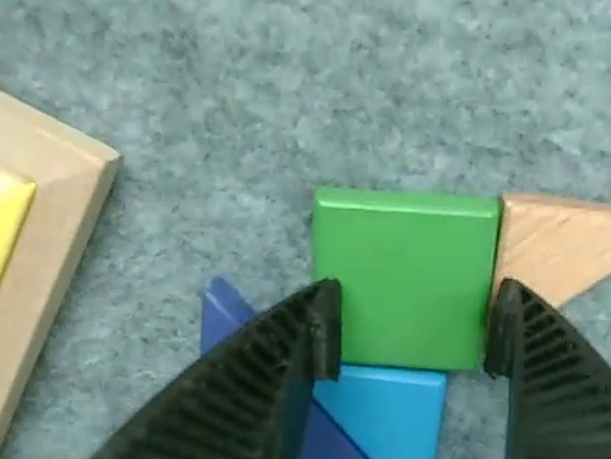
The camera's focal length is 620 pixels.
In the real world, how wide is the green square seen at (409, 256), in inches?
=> 1.3
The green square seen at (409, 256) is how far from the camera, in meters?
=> 0.119
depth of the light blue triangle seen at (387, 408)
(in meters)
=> 0.128
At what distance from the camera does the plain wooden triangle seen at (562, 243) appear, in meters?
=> 0.120
